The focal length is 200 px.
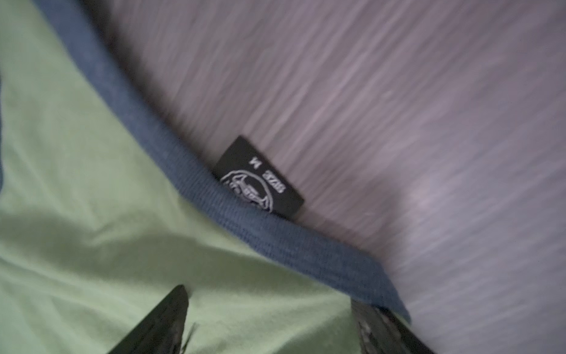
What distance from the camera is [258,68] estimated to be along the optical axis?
0.250ft

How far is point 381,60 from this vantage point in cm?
6.7

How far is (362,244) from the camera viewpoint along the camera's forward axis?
0.090 m

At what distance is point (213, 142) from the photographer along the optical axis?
0.090 meters

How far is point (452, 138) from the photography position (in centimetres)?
7.0

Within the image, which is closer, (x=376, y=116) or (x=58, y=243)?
(x=376, y=116)

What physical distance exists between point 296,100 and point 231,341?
0.393 ft

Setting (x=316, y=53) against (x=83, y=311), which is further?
(x=83, y=311)

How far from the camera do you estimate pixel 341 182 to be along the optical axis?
0.273ft

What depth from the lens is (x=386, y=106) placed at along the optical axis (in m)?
0.071

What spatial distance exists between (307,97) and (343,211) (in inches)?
1.79

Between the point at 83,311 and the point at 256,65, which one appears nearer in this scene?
the point at 256,65

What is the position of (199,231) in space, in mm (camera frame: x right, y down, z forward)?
(-41, 25, 97)

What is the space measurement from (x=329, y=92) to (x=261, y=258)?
0.073 meters

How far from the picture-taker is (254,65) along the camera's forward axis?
7.6cm

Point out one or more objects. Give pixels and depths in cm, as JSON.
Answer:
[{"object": "black size label", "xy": [260, 180], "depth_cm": 8.9}]

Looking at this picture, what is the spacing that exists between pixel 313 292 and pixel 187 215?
66 millimetres

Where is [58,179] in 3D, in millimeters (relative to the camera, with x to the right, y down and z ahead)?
(-110, 1, 96)
